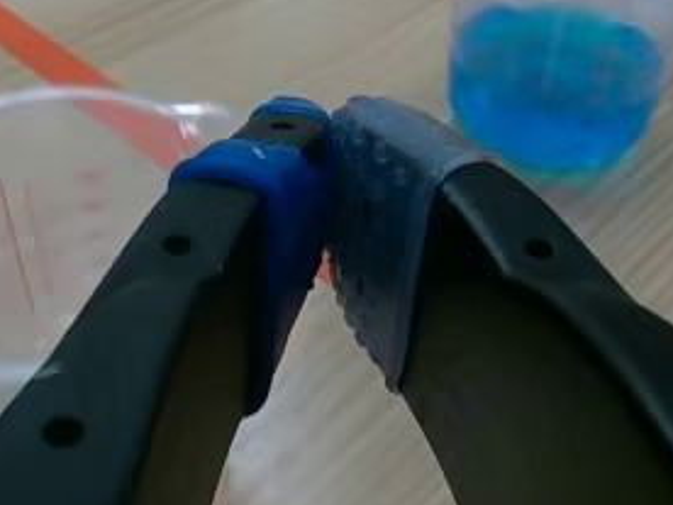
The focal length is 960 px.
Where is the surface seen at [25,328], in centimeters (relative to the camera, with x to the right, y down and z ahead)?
(-9.0, 2.2, 27.2)

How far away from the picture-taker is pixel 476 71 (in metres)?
0.343

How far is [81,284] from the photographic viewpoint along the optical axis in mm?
270

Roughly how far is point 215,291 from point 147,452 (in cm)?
1.8

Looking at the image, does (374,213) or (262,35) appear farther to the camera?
(262,35)

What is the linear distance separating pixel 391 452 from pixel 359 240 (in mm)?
185

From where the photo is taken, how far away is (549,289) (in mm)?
73

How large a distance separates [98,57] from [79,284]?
0.169 metres

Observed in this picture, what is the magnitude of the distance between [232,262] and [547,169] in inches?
11.39

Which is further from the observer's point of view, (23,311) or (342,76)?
(342,76)

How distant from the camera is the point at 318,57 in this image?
0.413 metres

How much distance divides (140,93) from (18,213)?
0.148m

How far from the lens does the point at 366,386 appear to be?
285mm

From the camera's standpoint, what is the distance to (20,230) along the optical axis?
253mm

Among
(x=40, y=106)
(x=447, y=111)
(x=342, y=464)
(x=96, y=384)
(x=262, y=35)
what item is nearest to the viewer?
(x=96, y=384)

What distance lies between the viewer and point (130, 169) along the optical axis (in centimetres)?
24.0

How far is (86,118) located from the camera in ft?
0.772

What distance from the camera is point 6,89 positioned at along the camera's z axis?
0.385m

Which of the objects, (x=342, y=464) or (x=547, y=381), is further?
(x=342, y=464)

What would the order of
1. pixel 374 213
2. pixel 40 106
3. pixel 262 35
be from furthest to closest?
pixel 262 35 > pixel 40 106 > pixel 374 213

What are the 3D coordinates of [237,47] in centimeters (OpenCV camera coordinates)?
(-4.4, -9.0, 41.6)

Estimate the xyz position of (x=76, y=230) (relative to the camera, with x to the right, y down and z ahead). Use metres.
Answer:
(-0.071, -0.006, 0.256)

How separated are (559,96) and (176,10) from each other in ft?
0.630
